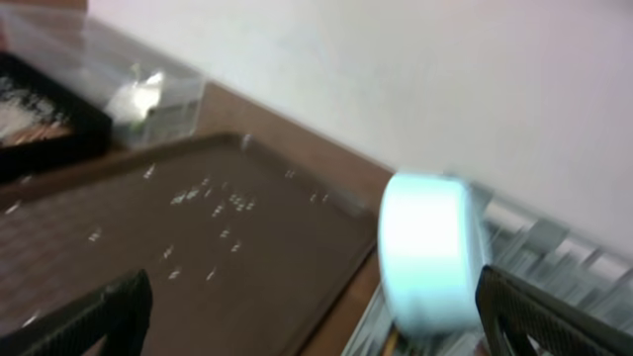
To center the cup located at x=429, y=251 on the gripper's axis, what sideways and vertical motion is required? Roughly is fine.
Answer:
right: 69 mm; down: 50 mm
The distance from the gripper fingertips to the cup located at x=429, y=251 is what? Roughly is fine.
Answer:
121 mm
